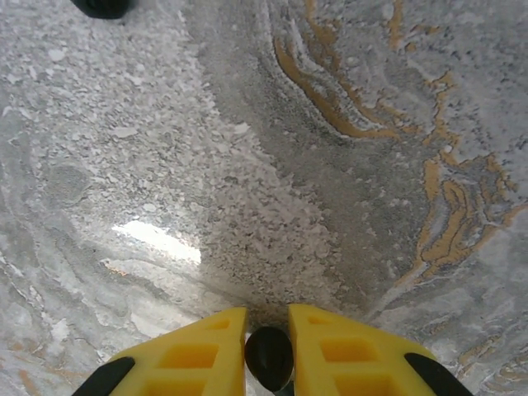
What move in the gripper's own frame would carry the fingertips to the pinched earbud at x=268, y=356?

About 0.0 cm left, 0.4 cm down and 0.9 cm back.

